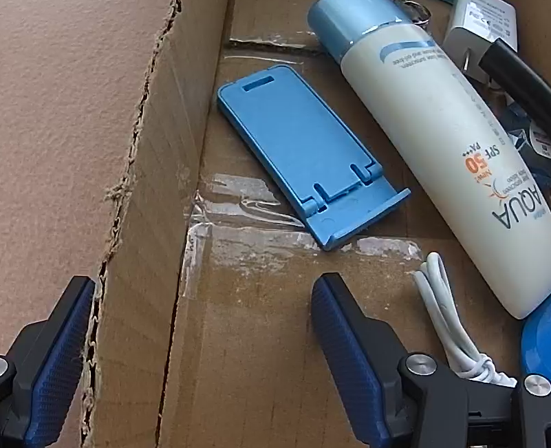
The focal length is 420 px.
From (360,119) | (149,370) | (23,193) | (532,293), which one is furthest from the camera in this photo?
(360,119)

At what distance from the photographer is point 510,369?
0.421 ft

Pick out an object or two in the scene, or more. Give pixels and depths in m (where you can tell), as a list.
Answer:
- white sunscreen bottle (447, 143): 0.130 m
- white charger (485, 19): 0.165 m
- coiled white cable (454, 329)
- cardboard box (144, 157): 0.085 m
- blue phone stand (309, 157): 0.147 m

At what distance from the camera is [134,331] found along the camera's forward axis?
0.08m

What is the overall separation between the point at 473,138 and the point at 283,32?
99mm

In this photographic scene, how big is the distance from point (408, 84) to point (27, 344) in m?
0.14

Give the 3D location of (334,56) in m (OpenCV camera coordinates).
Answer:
(0.025, -0.066, 0.159)

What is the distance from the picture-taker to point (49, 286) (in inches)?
5.07

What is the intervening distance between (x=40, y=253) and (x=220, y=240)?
0.07 meters

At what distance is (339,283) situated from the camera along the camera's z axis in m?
0.12

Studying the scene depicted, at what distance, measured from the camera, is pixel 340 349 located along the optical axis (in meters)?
0.10

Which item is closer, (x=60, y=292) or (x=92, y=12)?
(x=60, y=292)

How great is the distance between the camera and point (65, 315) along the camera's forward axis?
0.09 metres

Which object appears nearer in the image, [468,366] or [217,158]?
[468,366]

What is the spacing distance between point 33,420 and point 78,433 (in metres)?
0.06

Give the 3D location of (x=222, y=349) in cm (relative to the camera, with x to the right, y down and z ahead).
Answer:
(-1.5, 3.8, 12.3)

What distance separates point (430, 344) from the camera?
5.12 inches

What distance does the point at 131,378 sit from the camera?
82 mm
